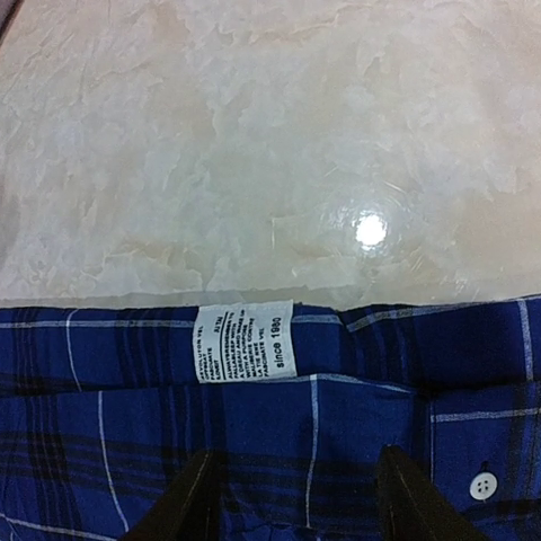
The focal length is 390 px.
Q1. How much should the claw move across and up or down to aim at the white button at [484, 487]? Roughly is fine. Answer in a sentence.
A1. To line the gripper up with the white button at [484, 487], it should move 3 inches to the right and 2 inches down.

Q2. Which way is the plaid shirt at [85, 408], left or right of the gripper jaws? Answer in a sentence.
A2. For alignment with the plaid shirt at [85, 408], the direction of travel is left.

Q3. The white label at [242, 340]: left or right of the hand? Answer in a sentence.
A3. To reach the white label at [242, 340], the hand has to go left.

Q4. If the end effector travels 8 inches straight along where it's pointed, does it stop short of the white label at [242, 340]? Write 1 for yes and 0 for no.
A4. 0

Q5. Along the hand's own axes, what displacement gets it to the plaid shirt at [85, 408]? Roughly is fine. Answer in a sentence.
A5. Move 5 inches to the left, 3 inches down and 3 inches forward.

